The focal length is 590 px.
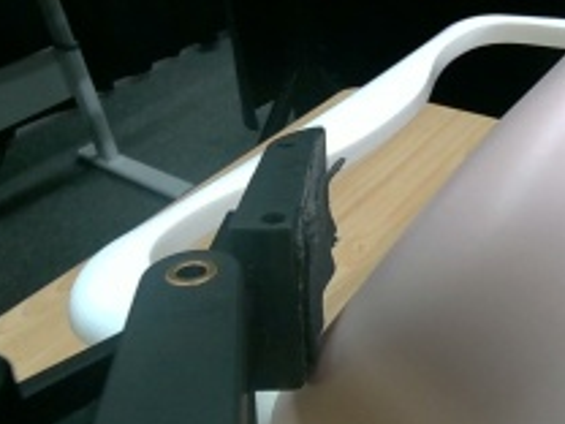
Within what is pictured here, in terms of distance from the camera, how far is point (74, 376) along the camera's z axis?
76 mm

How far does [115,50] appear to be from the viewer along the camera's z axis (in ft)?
7.953

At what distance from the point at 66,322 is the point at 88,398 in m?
0.397

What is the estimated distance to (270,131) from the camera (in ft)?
5.295

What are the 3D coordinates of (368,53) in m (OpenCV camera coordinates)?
(0.210, -0.388, 1.415)

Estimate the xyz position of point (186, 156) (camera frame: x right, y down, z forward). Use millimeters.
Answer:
(-301, -182, 1987)

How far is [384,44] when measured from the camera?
1360mm

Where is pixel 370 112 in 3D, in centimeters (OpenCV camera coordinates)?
(2.8, -3.1, 18.3)

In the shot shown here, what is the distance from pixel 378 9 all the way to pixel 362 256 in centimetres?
101.4

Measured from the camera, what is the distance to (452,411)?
6.0 centimetres

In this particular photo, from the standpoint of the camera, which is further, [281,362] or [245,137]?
[245,137]

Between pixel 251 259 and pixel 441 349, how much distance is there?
0.030 m

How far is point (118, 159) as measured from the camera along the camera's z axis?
76.26 inches

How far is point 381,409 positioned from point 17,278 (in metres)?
1.690

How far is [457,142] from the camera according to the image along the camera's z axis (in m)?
0.554

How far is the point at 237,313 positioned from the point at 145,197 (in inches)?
70.75

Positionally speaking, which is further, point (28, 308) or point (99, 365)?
point (28, 308)

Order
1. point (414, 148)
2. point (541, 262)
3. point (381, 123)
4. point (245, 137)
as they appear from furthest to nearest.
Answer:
point (245, 137) > point (414, 148) > point (381, 123) > point (541, 262)

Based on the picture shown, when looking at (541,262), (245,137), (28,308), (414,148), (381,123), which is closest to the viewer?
(541,262)

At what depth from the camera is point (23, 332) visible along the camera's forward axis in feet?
1.472

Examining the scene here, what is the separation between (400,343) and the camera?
65mm

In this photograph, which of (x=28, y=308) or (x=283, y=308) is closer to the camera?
(x=283, y=308)

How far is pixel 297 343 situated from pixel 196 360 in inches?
0.82
